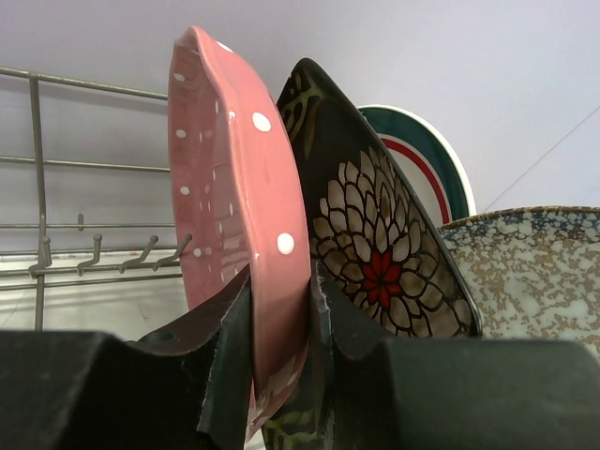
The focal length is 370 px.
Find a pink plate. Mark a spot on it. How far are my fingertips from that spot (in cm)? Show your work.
Where the fingertips would meet: at (284, 271), depth ≈ 14.9 cm
Pink plate: at (236, 177), depth ≈ 10.9 cm
Ahead = object depth - fingertip depth = 10.9 - 14.9 = -4.0 cm
Right of the fingertips ≈ -1.3 cm
Down from the fingertips ≈ -3.2 cm
Straight-line distance = sqrt(ahead^2 + right^2 + down^2) = sqrt((-4.0)^2 + (-1.3)^2 + (-3.2)^2) = 5.3 cm
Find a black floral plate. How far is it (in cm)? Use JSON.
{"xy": [378, 243], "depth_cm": 18.1}
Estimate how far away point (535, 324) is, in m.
0.171
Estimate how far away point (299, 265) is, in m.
0.121
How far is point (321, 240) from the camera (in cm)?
22.4
